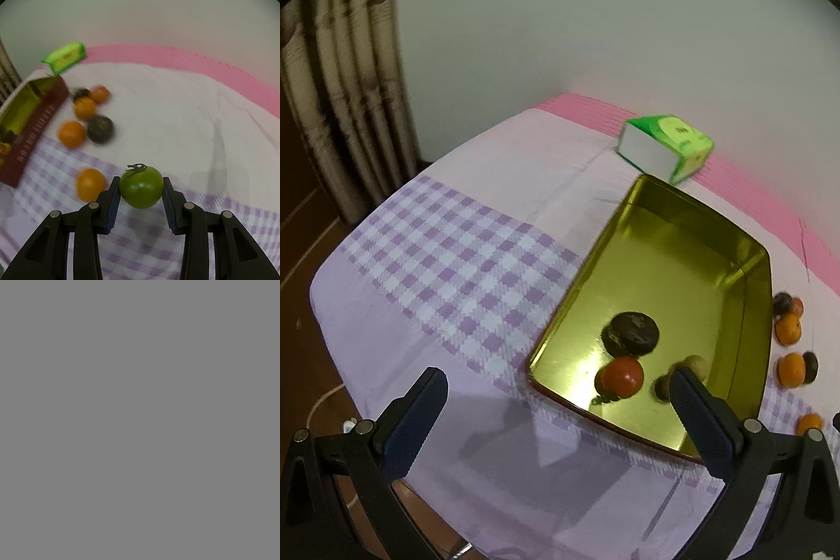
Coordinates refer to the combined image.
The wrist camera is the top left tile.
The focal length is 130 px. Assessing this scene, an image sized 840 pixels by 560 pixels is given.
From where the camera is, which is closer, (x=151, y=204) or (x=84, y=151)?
(x=151, y=204)

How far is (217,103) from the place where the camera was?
207 mm

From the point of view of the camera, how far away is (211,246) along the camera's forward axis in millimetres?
97

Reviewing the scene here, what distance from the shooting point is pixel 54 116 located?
0.22m

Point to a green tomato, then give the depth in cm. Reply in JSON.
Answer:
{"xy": [141, 187], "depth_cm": 8.9}

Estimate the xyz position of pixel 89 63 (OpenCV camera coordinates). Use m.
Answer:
(-0.150, -0.230, 0.327)

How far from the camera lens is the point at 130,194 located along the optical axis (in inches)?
3.55

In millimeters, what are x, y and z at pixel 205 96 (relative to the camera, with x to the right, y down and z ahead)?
(121, -82, 217)

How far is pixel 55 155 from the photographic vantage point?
0.571 ft

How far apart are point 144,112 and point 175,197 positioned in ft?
0.48

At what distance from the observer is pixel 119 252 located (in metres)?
0.11

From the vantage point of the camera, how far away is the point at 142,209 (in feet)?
0.43

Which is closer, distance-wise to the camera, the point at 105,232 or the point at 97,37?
the point at 105,232

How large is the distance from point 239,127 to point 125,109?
0.19m

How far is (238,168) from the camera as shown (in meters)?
0.14

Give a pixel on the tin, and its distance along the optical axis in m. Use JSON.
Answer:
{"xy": [32, 133], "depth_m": 0.172}

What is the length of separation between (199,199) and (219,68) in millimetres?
340

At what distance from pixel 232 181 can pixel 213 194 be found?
0.111 feet

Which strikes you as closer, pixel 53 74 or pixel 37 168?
pixel 37 168
